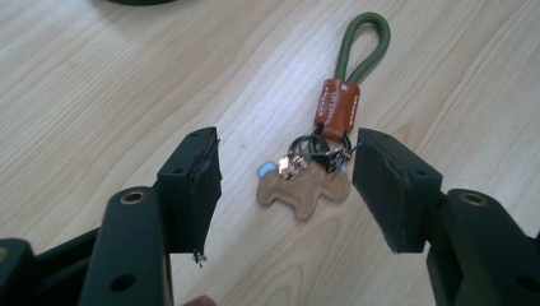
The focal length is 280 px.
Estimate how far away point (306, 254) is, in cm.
16.6
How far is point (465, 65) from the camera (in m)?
0.202
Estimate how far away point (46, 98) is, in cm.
19.4
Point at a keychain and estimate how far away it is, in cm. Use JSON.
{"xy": [306, 176], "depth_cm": 17.7}
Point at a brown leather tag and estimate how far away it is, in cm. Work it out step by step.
Position in the image: (340, 94)
Edges: (330, 138), (343, 81)
Span in the image = √((343 − 330)² + (138 − 81)²) = 58 px
Actual span ≈ 4.0 cm
Depth = focal length × actual span / span in the image = 280 × 4.0 / 58 = 19.3 cm
